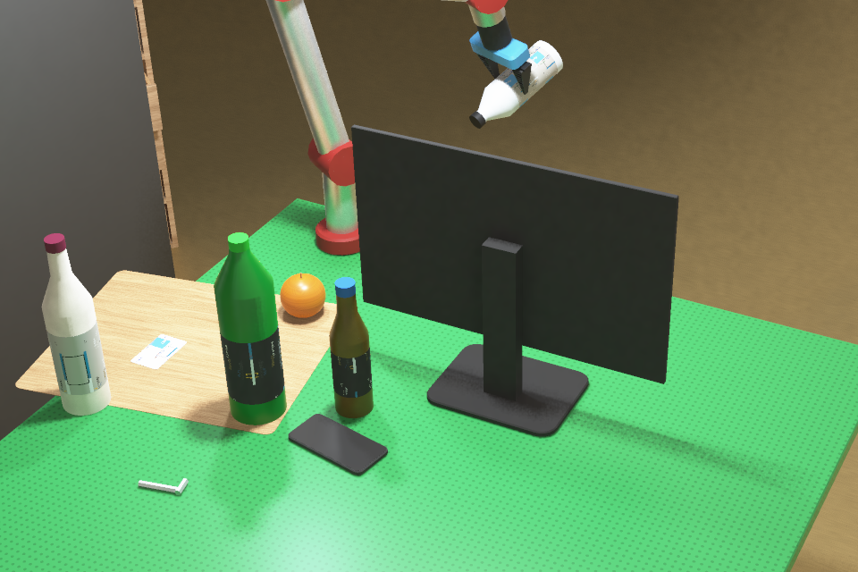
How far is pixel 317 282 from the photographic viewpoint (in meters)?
2.47

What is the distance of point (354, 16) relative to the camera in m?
5.22

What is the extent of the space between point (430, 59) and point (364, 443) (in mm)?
2883

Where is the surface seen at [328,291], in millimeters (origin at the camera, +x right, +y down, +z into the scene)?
(-176, 10, 2559)

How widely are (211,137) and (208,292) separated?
78.21 inches

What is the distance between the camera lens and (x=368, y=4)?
17.421 feet

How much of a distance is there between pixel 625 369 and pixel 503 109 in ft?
2.32

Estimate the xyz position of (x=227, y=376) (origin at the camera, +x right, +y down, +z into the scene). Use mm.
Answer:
(-307, 138, 2229)

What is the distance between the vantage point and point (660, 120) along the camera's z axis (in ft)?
14.68

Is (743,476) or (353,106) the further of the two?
(353,106)

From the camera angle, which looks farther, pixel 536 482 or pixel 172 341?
pixel 172 341

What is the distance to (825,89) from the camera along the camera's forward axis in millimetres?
4613

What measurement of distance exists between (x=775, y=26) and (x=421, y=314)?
3.13 metres

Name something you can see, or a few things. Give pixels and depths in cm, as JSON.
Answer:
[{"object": "phone", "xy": [338, 444], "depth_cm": 219.6}, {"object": "card", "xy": [158, 351], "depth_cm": 242.2}]

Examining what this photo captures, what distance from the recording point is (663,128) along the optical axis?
4431 mm

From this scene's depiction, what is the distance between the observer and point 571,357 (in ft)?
7.23

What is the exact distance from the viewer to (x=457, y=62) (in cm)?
487.5

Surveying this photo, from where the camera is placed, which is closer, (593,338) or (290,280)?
(593,338)
